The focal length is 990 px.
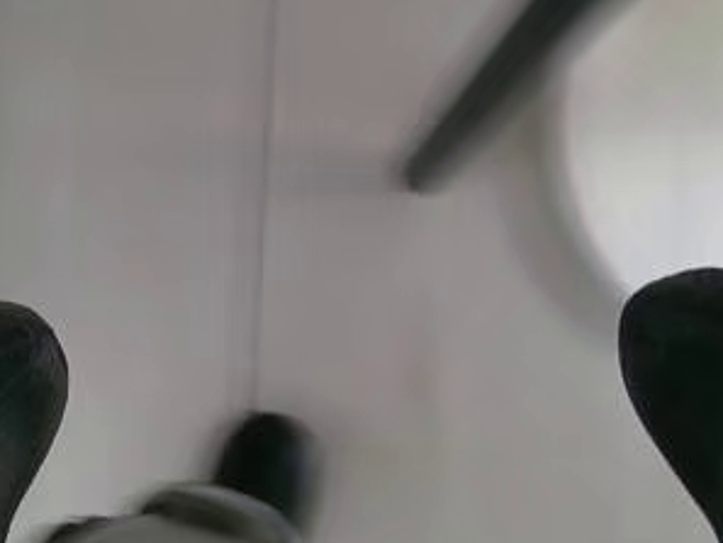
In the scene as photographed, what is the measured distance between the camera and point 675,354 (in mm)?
98

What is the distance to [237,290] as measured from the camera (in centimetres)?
64.9

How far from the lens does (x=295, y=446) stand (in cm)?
62.5

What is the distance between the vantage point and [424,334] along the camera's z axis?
0.658 m

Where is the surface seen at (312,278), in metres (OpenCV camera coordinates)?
(-0.034, 0.004, 0.657)

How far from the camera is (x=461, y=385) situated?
655mm

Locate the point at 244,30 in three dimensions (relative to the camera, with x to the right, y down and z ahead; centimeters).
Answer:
(-8.3, -17.0, 68.1)

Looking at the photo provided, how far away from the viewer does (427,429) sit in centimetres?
64.8

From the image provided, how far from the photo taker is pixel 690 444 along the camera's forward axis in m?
0.096

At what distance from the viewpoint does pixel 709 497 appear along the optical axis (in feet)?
0.305

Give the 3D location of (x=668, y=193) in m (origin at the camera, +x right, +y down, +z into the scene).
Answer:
(0.191, -0.050, 0.638)

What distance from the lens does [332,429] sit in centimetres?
64.3
